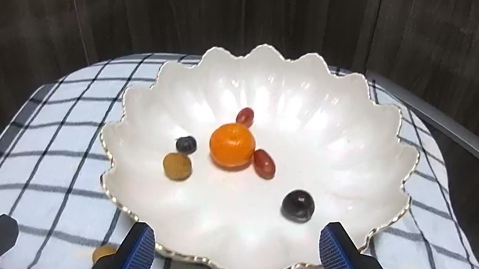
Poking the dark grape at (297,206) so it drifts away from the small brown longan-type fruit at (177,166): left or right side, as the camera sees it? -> left
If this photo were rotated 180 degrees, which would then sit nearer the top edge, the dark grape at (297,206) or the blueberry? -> the dark grape
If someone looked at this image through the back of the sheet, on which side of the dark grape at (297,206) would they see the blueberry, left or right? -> right
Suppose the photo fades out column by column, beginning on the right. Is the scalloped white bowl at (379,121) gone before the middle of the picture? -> yes
